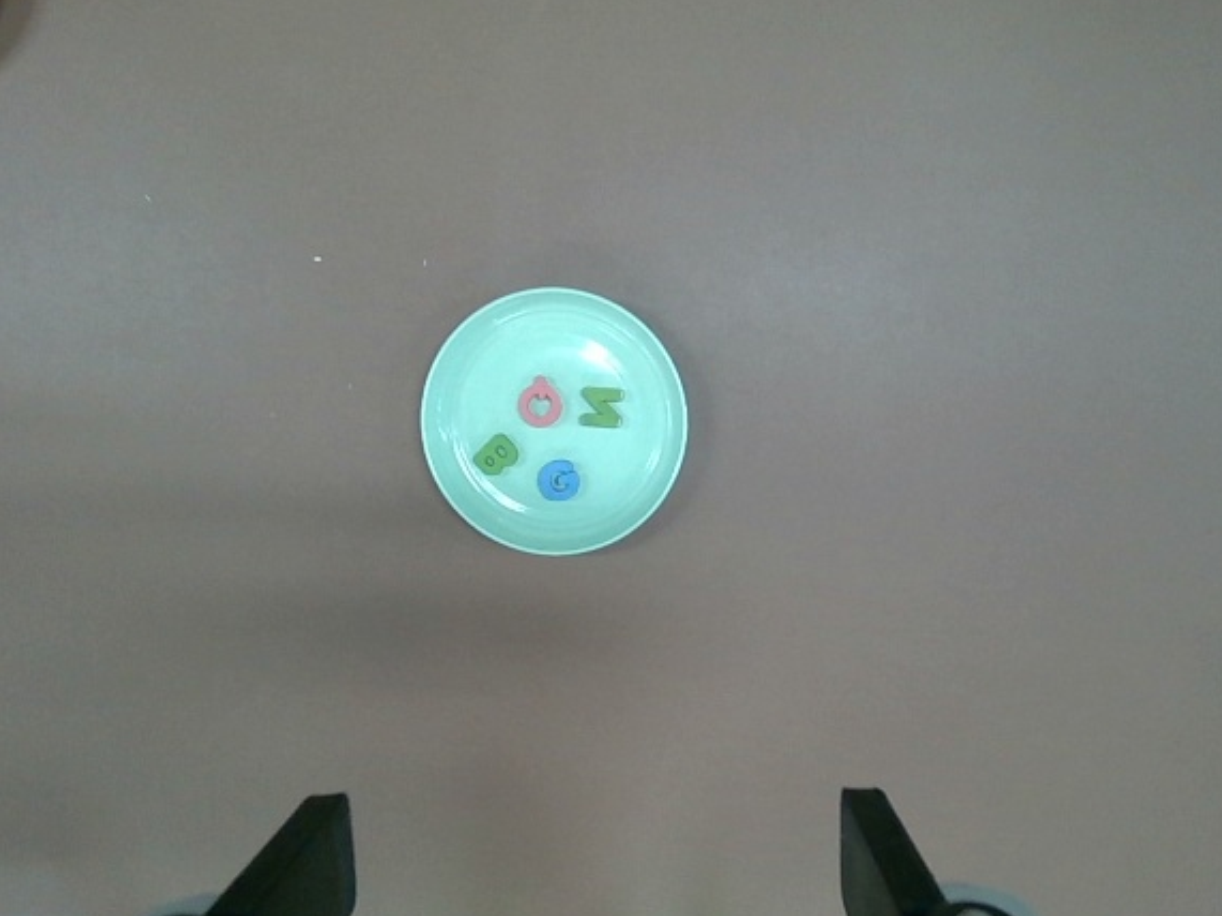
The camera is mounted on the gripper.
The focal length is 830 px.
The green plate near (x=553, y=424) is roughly 197 millimeters across.
